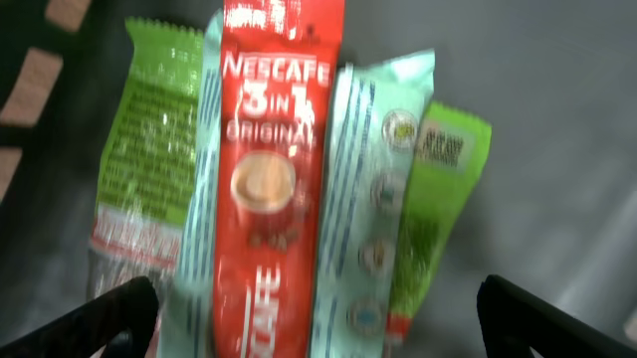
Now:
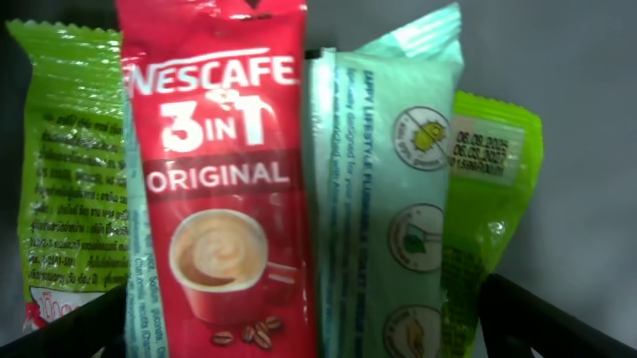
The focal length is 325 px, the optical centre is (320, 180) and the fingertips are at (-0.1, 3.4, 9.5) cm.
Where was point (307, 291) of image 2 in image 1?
[314, 218]
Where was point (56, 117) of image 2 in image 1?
[144, 85]
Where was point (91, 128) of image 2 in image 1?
[165, 96]
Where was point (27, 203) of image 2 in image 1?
[110, 140]
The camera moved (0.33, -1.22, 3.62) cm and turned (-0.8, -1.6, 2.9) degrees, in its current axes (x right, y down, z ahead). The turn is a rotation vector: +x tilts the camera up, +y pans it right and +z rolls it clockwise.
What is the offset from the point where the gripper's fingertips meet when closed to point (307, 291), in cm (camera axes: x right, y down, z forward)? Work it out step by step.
In image 1: (314, 218)
Lens distortion: small
Corrected for the turn = (314, 218) rotated by (0.8, 1.6, -2.9) degrees = (325, 213)
Disparity in y = 213 - 291 = -78 px
Pixels from centre = 213 - 180 = 33 px
Depth = (focal length * move down - pixels from centre * move ahead) / disparity = (325 * (-1.22) - 33 * 3.62) / (-78) = (-396.5 - 119.46) / (-78) = -515.96 / (-78) = 6.6 cm
Right of the camera = (x - centre x) * depth / focal length = (307 - 320) * 6.6 / 325 = -0.3 cm
Down from the camera = (y - centre y) * depth / focal length = (291 - 180) * 6.6 / 325 = 2.3 cm
From the fingertips = (right, down, depth) - fingertips = (-0.3, 2.3, 6.6) - (-0.1, 3.4, 9.5) = (-0.2, -1.1, -2.9) cm
Would the fingertips close on that exact spot? no
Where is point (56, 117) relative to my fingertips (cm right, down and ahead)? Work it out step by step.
In image 1: (144, 85)
Lens distortion: small
Corrected for the turn = (144, 85) rotated by (0.8, 1.6, -2.9) degrees = (150, 90)
Disparity in x = 150 - 56 = 94 px
Pixels from centre = 150 - 320 = -170 px
Depth = (focal length * move right - pixels from centre * move ahead) / disparity = (325 * 0.33 - (-170) * 3.62) / 94 = (107.25 - (-615.4)) / 94 = 722.65 / 94 = 7.7 cm
Right of the camera = (x - centre x) * depth / focal length = (56 - 320) * 7.7 / 325 = -6.3 cm
Down from the camera = (y - centre y) * depth / focal length = (117 - 180) * 7.7 / 325 = -1.5 cm
From the fingertips = (right, down, depth) - fingertips = (-6.3, -1.5, 7.7) - (-0.1, 3.4, 9.5) = (-6.2, -4.9, -1.8) cm
Would the fingertips close on that exact spot? no
